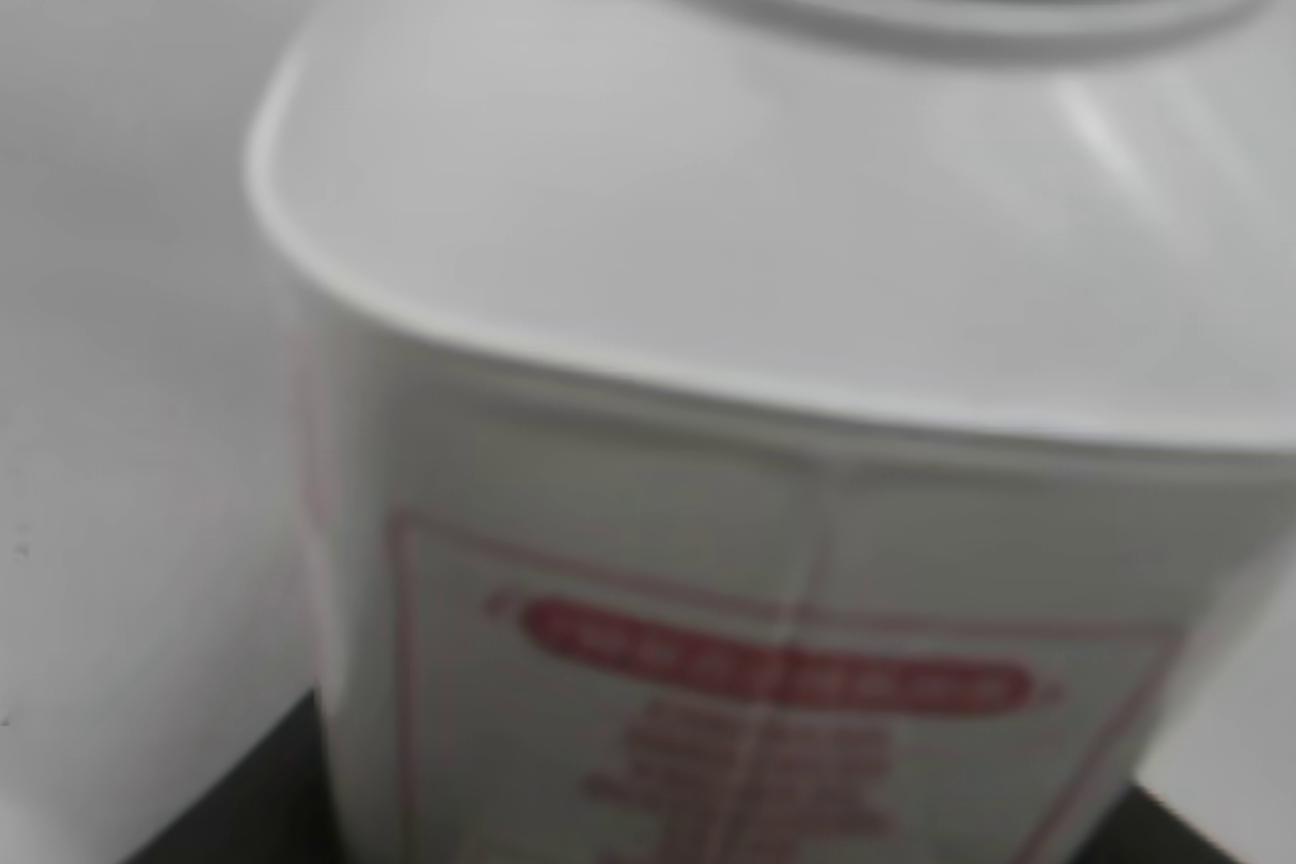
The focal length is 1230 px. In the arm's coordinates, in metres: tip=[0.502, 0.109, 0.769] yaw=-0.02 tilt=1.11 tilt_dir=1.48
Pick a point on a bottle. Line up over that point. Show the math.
Bottle: at (850, 332)
Going straight down, the gripper lands at: (651, 802)
Offset right in the picture ≈ 0.029 m
Offset up in the picture ≈ 0.071 m
Picture right, in the arm's axes = (cos(yaw), sin(yaw)) = (cos(-0.02), sin(-0.02)) = (1.000, -0.020)
Picture up, in the arm's axes = (-sin(yaw), cos(yaw)) = (0.020, 1.000)
Move = offset right × picture right + offset up × picture up = 0.029 × (1.000, -0.020) + 0.071 × (0.020, 1.000) = (0.030, 0.070) m
Target = tip + move = (0.502, 0.109) + (0.030, 0.070) = (0.532, 0.179) m
Distance to move = √(0.030² + 0.070²) = 0.076 m
Lined up to begin with (within 0.02 m)? 0.076 ≥ 0.02, so no
